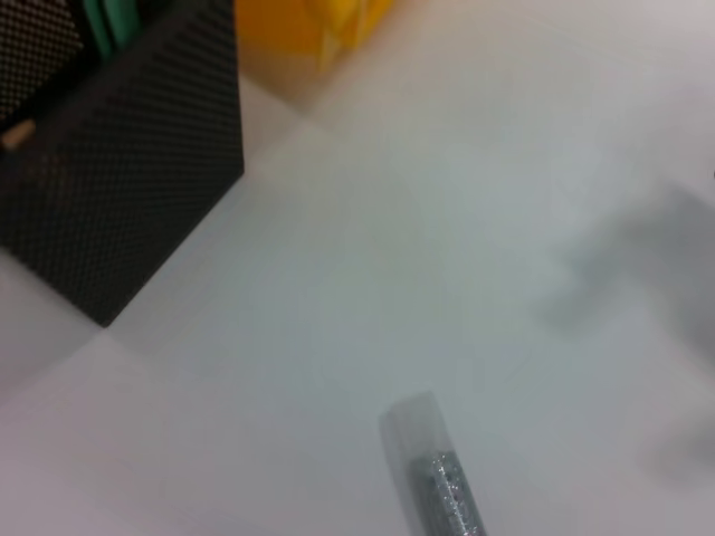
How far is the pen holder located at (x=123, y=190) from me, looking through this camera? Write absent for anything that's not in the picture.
About 6.5 inches.
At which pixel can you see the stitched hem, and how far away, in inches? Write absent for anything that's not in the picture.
absent
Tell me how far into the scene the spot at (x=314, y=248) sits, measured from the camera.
About 9.3 inches.
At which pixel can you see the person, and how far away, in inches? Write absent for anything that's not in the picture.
absent
